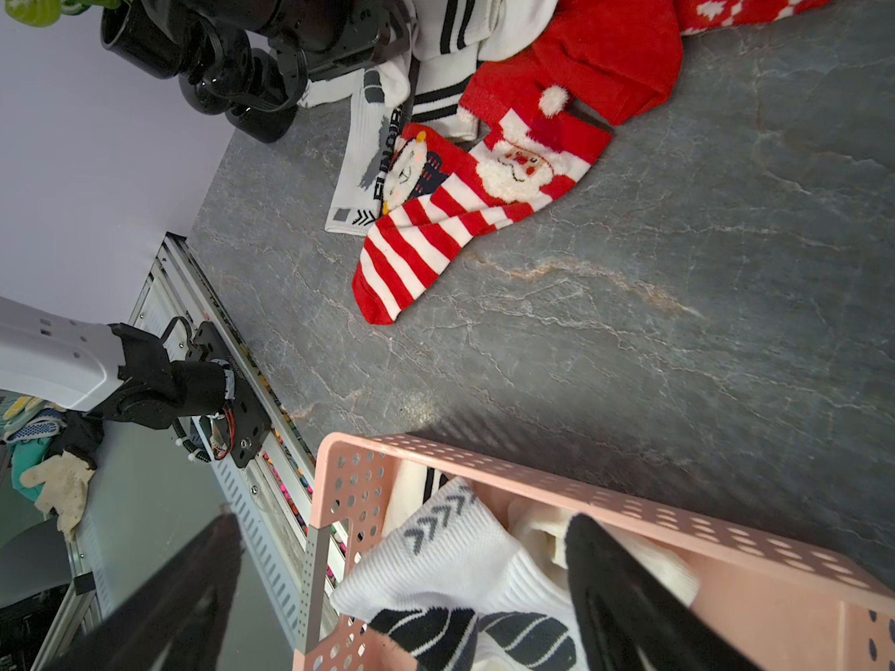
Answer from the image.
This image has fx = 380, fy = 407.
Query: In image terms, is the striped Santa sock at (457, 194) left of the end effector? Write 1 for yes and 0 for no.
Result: 0
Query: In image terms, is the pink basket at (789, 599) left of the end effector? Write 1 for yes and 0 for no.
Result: 0
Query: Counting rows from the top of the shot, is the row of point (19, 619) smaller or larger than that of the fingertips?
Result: Larger.
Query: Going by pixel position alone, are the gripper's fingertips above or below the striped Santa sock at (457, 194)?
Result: Below.
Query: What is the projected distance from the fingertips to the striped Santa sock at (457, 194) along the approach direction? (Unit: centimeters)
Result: 25.3 cm.
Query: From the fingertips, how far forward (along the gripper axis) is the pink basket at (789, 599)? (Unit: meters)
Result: 0.051 m.
